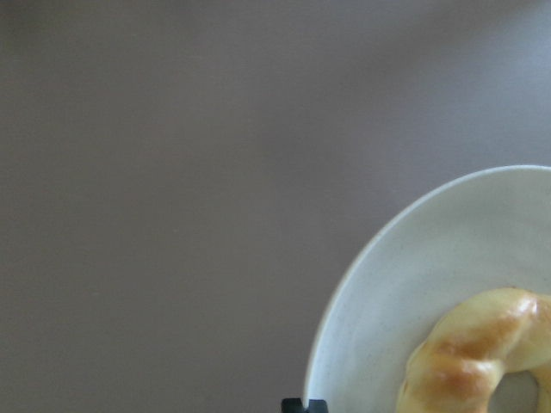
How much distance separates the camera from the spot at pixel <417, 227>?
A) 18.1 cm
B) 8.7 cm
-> A) 18.1 cm
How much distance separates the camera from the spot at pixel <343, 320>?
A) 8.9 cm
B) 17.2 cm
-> B) 17.2 cm
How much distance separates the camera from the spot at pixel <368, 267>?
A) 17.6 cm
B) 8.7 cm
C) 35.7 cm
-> A) 17.6 cm
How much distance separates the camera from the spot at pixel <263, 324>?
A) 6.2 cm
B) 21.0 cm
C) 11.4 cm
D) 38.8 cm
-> B) 21.0 cm
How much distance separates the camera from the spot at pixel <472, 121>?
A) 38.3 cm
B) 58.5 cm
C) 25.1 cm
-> C) 25.1 cm
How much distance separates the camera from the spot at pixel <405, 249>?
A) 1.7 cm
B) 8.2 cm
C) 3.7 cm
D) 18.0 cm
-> D) 18.0 cm
